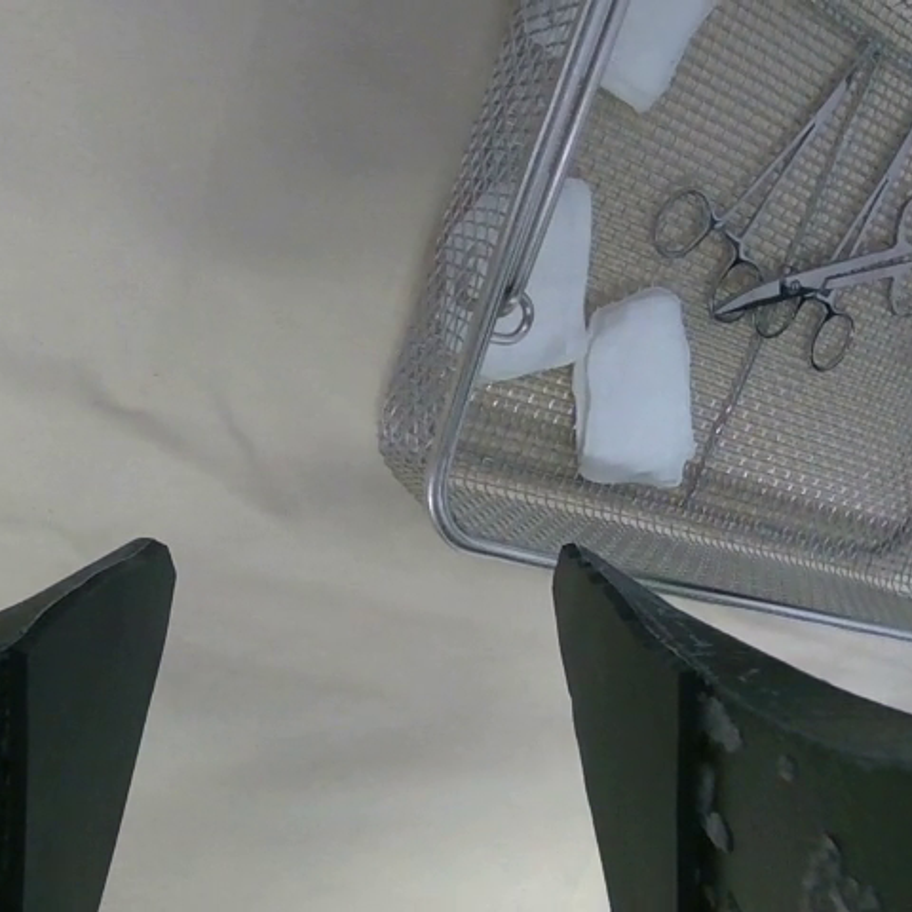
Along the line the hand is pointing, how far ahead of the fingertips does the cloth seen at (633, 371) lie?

approximately 15.3 cm

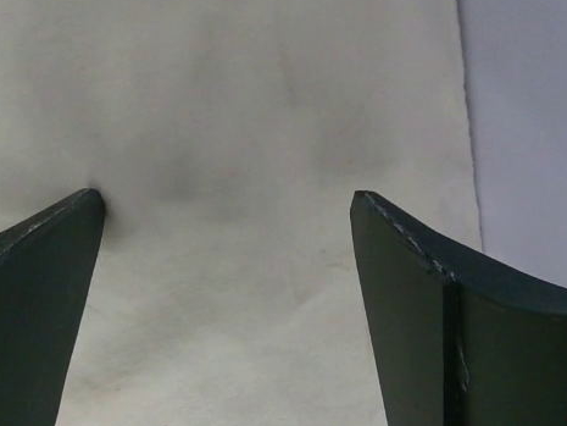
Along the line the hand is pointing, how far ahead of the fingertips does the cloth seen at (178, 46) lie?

approximately 3.9 cm

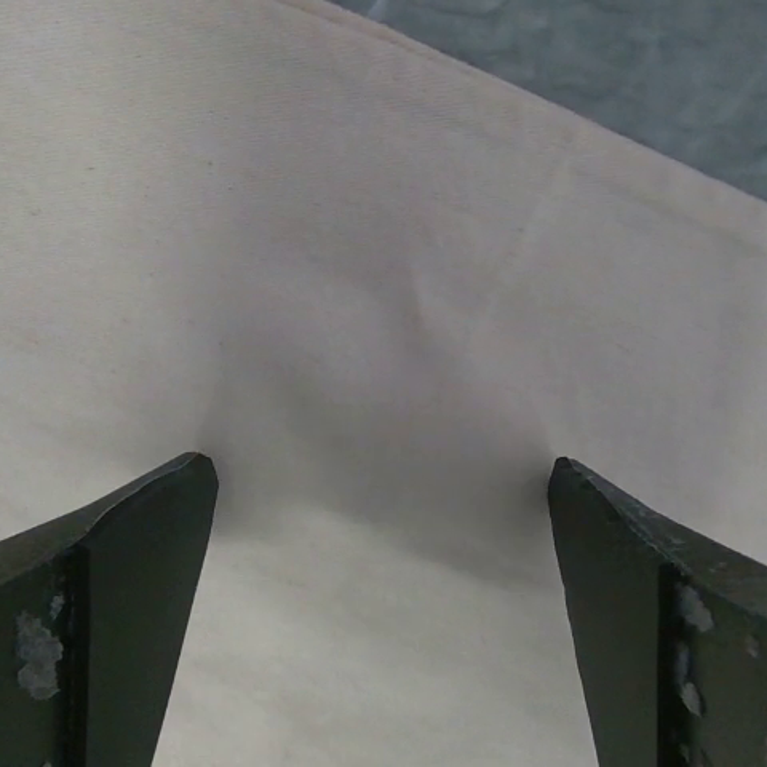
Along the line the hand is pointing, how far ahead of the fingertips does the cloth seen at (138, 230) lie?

approximately 3.4 cm

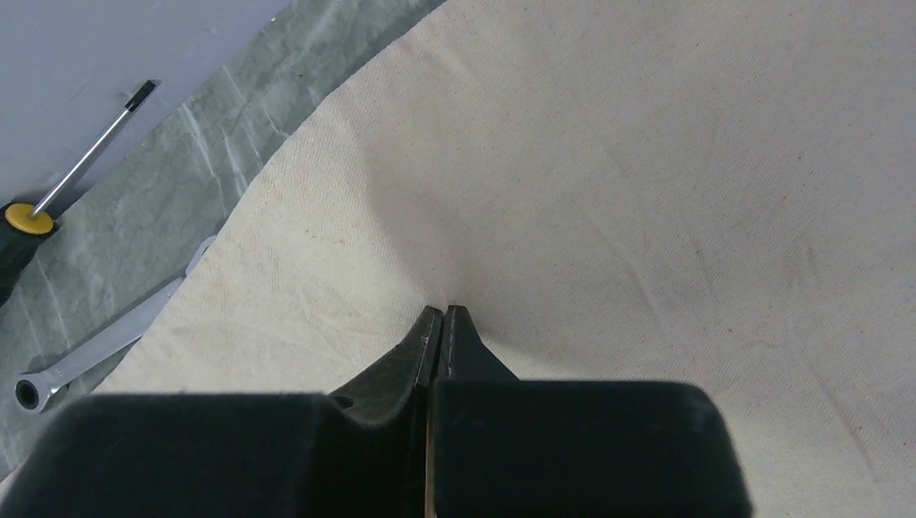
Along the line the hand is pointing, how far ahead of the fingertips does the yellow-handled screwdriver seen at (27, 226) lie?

approximately 4.1 cm

